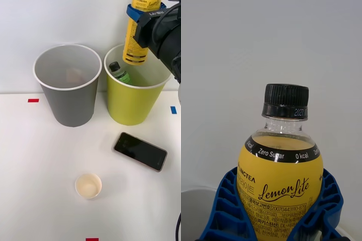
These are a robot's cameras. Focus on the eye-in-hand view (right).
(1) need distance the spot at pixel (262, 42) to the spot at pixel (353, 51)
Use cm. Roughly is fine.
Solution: ~19 cm
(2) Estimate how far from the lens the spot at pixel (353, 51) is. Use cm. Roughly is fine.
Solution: ~29 cm
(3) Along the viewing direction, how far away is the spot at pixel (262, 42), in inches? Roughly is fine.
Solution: ~12 in
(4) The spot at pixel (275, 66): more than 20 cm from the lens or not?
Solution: Yep
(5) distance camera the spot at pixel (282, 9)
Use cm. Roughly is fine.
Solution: ~30 cm
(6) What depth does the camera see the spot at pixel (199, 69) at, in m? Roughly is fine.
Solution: ~0.34 m
